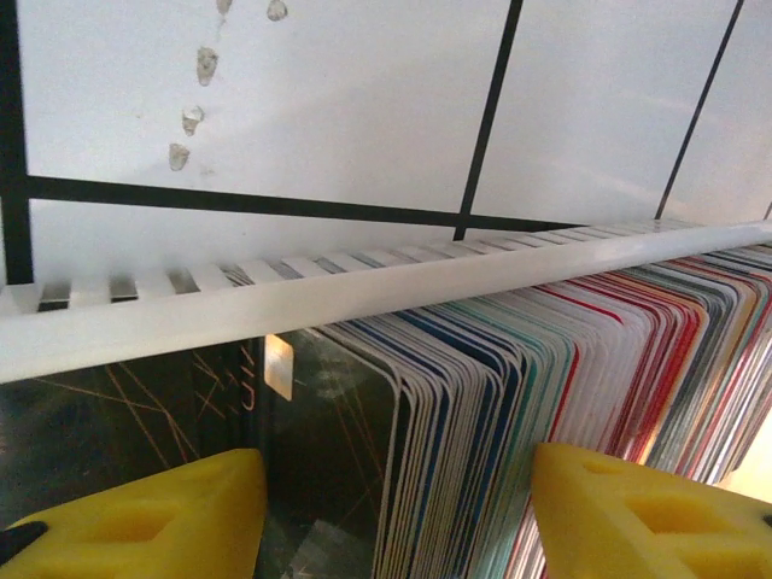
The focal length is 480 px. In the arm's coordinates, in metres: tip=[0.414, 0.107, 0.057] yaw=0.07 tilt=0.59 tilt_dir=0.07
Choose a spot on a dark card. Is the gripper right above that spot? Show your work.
Dark card: at (326, 460)
Going straight down, the gripper lands at: (396, 470)
Gap right in the picture ~ -0.015 m
Gap up in the picture ~ 0.012 m
Picture right, in the arm's axes = (cos(yaw), sin(yaw)) = (cos(0.07), sin(0.07)) = (0.998, 0.070)
Picture up, in the arm's axes = (-sin(yaw), cos(yaw)) = (-0.070, 0.998)
Move = gap right * picture right + gap up * picture up = -0.015 * (0.998, 0.070) + 0.012 * (-0.070, 0.998) = (-0.016, 0.011) m
Goal = tip + move = (0.414, 0.107) + (-0.016, 0.011) = (0.398, 0.118) m
Length of the move = sqrt((-0.016)**2 + 0.011**2) = 0.019 m
Lined up (within 0.02 m)? 0.019 < 0.02, so yes
